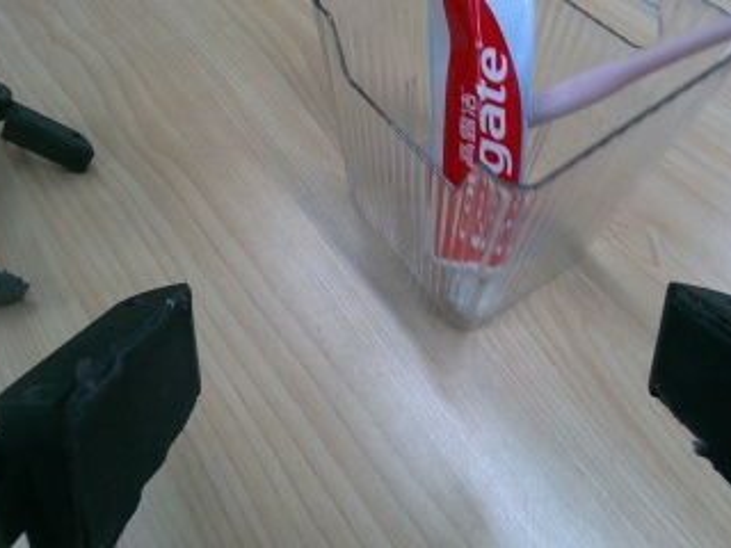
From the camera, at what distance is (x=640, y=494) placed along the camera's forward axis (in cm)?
18.4

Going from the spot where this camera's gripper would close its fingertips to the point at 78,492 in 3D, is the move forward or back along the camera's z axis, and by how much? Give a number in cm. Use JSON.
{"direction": "back", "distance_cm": 5.3}

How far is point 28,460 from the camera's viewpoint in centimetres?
5.8

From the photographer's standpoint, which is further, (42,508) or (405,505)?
(405,505)

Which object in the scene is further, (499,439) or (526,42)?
(499,439)

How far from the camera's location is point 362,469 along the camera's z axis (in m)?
0.194

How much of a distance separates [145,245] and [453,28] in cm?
17.7

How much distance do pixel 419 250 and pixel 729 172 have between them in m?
0.186

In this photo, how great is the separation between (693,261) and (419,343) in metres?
0.139

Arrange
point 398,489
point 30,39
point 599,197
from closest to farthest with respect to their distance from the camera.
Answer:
point 599,197, point 398,489, point 30,39

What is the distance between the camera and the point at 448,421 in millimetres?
201

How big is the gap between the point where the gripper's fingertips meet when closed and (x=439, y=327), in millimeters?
113

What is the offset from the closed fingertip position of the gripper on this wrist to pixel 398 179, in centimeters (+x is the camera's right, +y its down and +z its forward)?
(0.0, -4.2, 7.2)

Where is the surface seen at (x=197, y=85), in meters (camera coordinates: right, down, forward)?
(-0.103, -0.116, 0.309)

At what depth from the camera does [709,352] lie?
2.95 inches

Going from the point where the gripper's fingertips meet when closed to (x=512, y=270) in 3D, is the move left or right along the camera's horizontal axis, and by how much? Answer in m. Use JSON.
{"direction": "right", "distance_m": 0.041}

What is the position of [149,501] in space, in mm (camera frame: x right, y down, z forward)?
(-83, 87, 192)

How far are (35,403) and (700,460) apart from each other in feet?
0.727

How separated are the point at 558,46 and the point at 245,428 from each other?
19.9cm

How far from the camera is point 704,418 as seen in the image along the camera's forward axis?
77mm

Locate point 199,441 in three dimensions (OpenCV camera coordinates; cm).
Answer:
(-6.7, 6.8, 20.2)

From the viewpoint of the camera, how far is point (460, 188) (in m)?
0.150

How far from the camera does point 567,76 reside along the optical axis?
0.651ft

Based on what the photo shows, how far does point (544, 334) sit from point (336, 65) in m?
0.141

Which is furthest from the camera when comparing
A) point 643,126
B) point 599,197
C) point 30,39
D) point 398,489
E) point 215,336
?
point 30,39

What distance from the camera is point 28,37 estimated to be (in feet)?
1.118

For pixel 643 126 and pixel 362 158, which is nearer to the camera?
pixel 643 126
